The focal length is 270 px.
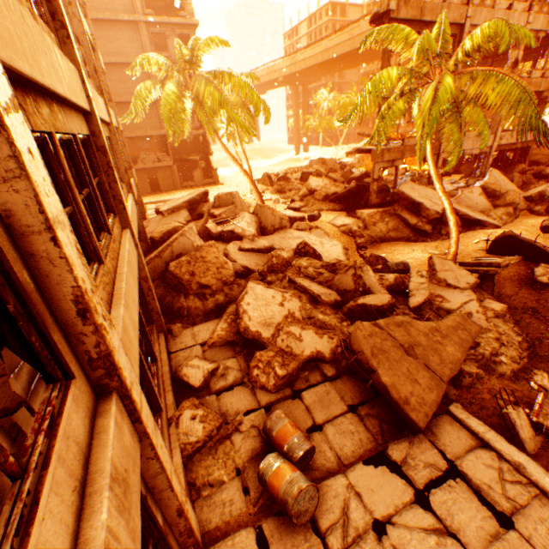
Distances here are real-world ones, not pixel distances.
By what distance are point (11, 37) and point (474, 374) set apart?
8656 millimetres

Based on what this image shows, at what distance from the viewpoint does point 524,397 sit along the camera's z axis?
217 inches

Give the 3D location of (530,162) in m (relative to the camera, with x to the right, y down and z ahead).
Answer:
(20.58, -9.00, 22.06)

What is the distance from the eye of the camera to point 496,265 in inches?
377

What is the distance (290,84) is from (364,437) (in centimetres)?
7829

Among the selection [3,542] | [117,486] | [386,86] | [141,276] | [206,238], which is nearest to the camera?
[3,542]

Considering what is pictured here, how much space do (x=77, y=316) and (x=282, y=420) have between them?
4.19 metres

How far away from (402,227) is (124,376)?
15.3 meters

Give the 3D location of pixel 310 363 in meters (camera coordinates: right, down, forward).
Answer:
(0.89, 2.22, 6.87)

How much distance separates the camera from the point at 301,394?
6.17 meters

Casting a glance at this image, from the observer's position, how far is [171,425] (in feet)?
17.4

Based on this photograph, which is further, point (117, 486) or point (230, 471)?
point (230, 471)

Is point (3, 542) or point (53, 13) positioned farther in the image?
point (53, 13)

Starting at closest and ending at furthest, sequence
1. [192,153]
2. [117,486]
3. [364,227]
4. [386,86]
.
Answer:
[117,486] < [386,86] < [364,227] < [192,153]

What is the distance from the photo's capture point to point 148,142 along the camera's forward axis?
29.6m

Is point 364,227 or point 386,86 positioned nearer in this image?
point 386,86

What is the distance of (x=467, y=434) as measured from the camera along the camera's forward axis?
5125 mm

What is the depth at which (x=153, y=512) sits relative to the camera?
2.86m

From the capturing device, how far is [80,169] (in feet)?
13.7

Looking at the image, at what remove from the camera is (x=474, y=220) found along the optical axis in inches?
553

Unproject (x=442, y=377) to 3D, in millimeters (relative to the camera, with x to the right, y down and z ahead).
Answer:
(3456, 2130, 5656)

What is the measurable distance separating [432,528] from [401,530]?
0.44 metres

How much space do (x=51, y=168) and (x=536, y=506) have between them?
794 cm
